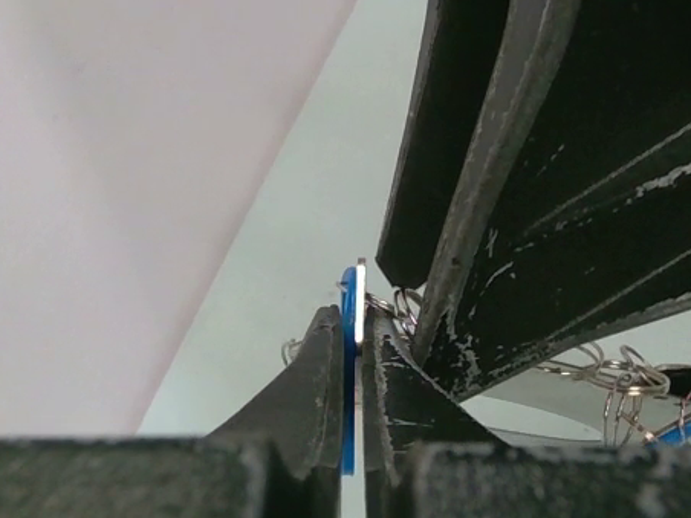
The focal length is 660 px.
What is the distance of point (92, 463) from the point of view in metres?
0.04

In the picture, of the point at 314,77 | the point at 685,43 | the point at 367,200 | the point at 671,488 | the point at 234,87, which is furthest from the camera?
the point at 314,77

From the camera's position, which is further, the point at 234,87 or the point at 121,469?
the point at 234,87

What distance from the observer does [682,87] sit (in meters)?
0.10

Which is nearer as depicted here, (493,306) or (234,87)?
(493,306)

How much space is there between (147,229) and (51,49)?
0.20m

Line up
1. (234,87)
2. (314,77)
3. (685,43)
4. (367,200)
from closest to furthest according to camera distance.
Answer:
(685,43) → (367,200) → (234,87) → (314,77)

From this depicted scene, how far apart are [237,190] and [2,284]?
25.5cm

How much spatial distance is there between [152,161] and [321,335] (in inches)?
23.69

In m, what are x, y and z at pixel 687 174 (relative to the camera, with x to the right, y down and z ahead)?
(0.058, -0.014, 0.109)

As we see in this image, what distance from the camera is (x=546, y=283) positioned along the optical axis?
0.386 feet

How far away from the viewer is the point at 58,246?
0.65 meters

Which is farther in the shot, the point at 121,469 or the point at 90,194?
the point at 90,194

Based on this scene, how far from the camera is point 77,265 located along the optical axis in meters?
0.66

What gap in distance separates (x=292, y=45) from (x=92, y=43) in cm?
22.0

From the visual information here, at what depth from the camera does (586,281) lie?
118 mm

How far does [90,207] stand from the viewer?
2.145 ft

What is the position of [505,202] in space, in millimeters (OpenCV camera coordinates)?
(27, -9, 109)

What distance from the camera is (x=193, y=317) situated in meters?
0.75

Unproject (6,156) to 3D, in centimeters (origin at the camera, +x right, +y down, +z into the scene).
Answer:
(-30.6, -9.3, 60.0)

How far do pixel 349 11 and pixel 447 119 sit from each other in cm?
67.6

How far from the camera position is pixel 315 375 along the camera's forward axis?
10.1cm
